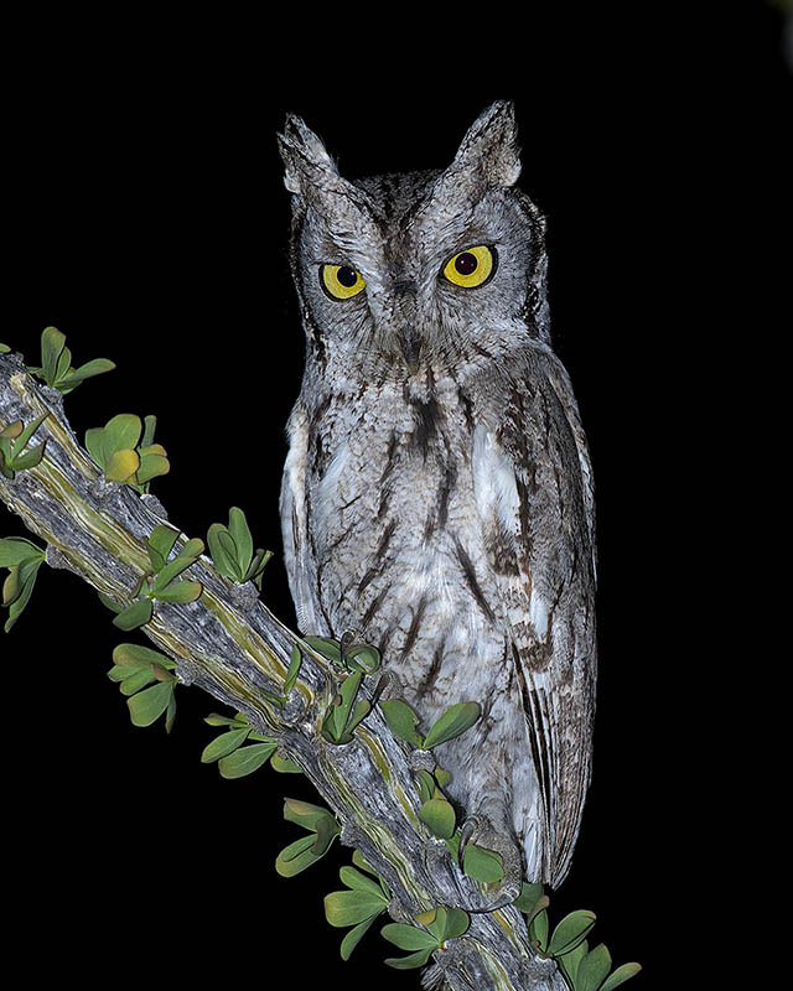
which is deeper the surface at 338,478 or the surface at 124,435
Return JSON.
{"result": "surface at 338,478"}
How far does the camera sit from the owl? I need it in mm. Return JSON.
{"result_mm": 360}
depth of the surface at 436,359
I need it in mm. Return JSON.
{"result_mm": 363}
Depth reading at the surface at 467,647? I need it in mm. Return JSON.
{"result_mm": 364}
How far is the owl at 446,473 from the surface at 124,435? I need it in mm. Return JSON.
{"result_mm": 104}
